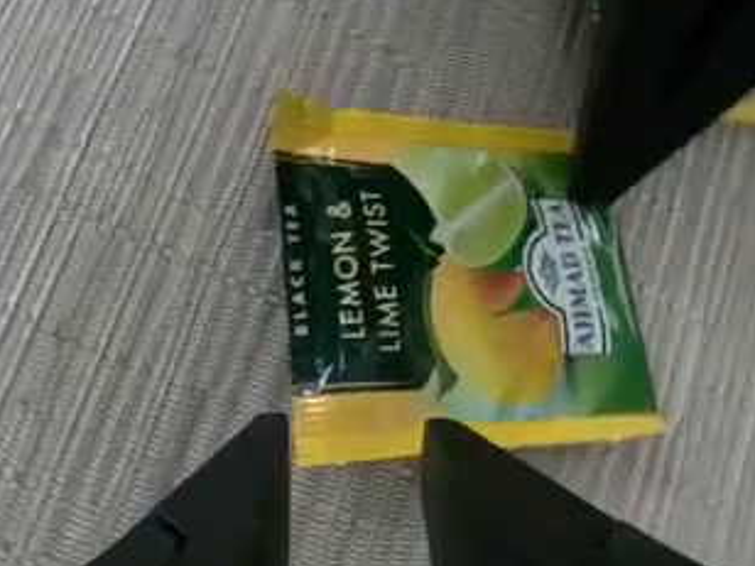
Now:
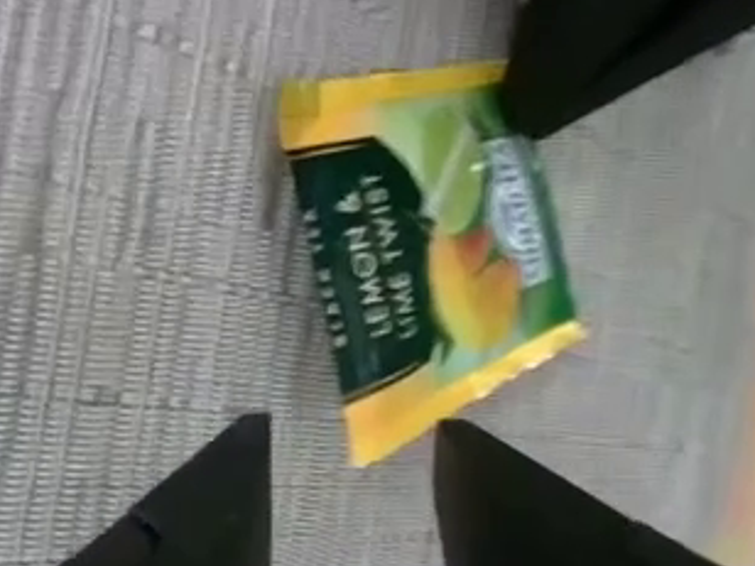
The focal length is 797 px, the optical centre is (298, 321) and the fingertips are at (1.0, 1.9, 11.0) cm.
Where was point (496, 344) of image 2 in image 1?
[525, 401]
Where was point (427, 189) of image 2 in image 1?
[442, 219]
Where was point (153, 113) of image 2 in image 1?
[159, 110]
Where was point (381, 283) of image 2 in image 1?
[361, 288]
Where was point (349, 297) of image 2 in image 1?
[323, 294]
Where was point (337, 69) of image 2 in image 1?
[364, 105]
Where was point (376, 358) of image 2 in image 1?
[345, 360]
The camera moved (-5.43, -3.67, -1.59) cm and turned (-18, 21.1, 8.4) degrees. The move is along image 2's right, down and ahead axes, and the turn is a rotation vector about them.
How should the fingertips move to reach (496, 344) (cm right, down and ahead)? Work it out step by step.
Same point in image 1: (525, 401)
Lens distortion: small
Without the rotation = (525, 401) rotated by (18, -21.1, -8.4) degrees = (216, 135)
Shift in x = 216 - 496 = -280 px
Pixels from centre = 216 - 298 = -82 px
Depth = (focal length * move right - pixels from centre * move ahead) / shift = (797 * (-5.43) - (-82) * (-1.59)) / (-280) = (-4327.71 - 130.38) / (-280) = -4458.09 / (-280) = 15.9 cm
Right of the camera = (x - centre x) * depth / focal length = (496 - 298) * 15.9 / 797 = 4.0 cm
Down from the camera = (y - centre y) * depth / focal length = (344 - 321) * 15.9 / 797 = 0.5 cm
Offset = (right, down, depth) - fingertips = (4.0, 0.5, 15.9) - (1.0, 1.9, 11.0) = (3.0, -1.4, 4.9) cm
Between the fingers? no
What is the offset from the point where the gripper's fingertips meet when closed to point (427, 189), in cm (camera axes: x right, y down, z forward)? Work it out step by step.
Same point in image 1: (442, 219)
Lens distortion: small
Without the rotation = (442, 219) rotated by (18, -21.1, -8.4) degrees = (105, -59)
Shift in x = 105 - 427 = -322 px
Pixels from centre = 105 - 298 = -193 px
Depth = (focal length * move right - pixels from centre * move ahead) / shift = (797 * (-5.43) - (-193) * (-1.59)) / (-322) = (-4327.71 - 306.87) / (-322) = -4634.58 / (-322) = 14.4 cm
Right of the camera = (x - centre x) * depth / focal length = (427 - 298) * 14.4 / 797 = 2.3 cm
Down from the camera = (y - centre y) * depth / focal length = (189 - 321) * 14.4 / 797 = -2.4 cm
Offset = (right, down, depth) - fingertips = (2.3, -2.4, 14.4) - (1.0, 1.9, 11.0) = (1.3, -4.3, 3.4) cm
Between the fingers? no
